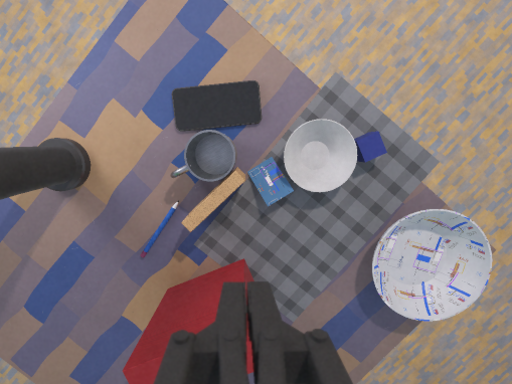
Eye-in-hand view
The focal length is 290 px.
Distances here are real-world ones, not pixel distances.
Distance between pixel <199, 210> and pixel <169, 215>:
4.0 inches
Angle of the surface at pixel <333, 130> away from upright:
41 deg
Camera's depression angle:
81 deg
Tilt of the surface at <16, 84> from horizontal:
0 deg
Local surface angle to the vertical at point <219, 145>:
90 deg
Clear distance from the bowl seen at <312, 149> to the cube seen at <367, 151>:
0.3 inches
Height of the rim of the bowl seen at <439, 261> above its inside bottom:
1.9 inches
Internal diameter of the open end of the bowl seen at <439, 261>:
7.2 inches
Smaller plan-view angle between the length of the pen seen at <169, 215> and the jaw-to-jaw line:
56 deg
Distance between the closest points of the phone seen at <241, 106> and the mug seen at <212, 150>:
0.3 inches
